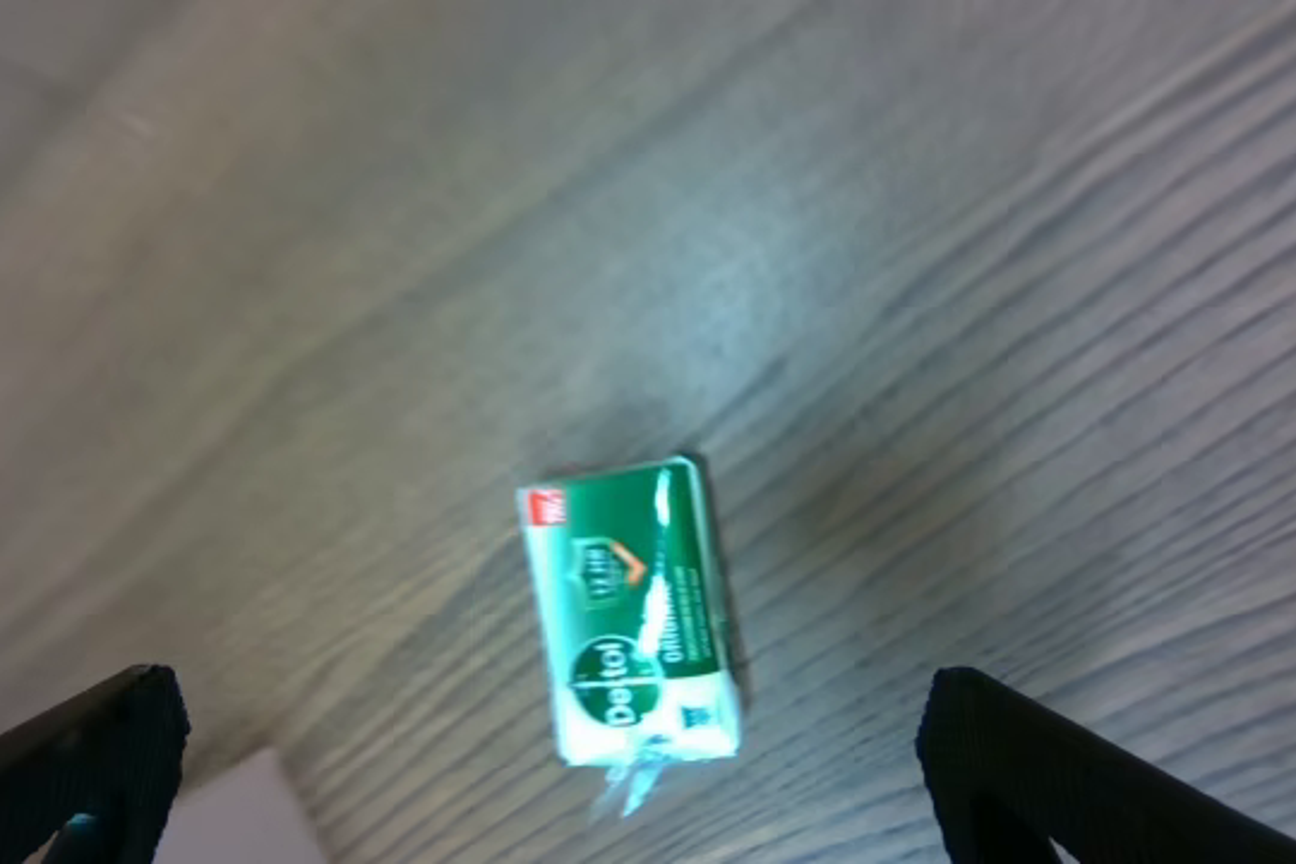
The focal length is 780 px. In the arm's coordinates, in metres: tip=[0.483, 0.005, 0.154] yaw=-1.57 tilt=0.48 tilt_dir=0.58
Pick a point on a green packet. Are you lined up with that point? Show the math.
Green packet: at (620, 524)
Going straight down, the gripper lands at: (672, 533)
Offset right in the image ≈ -0.016 m
Offset up in the image ≈ 0.002 m
Image right, in the arm's axes = (cos(yaw), sin(yaw)) = (cos(-1.57), sin(-1.57)) = (0.001, -1.000)
Image up, in the arm's axes = (-sin(yaw), cos(yaw)) = (1.000, 0.001)
Move = offset right × image right + offset up × image up = -0.016 × (0.001, -1.000) + 0.002 × (1.000, 0.001) = (0.002, 0.016) m
Goal = tip + move = (0.483, 0.005) + (0.002, 0.016) = (0.485, 0.021) m
Distance to move = √(0.002² + 0.016²) = 0.016 m
Lined up (within 0.02 m)? 0.016 < 0.02, so yes
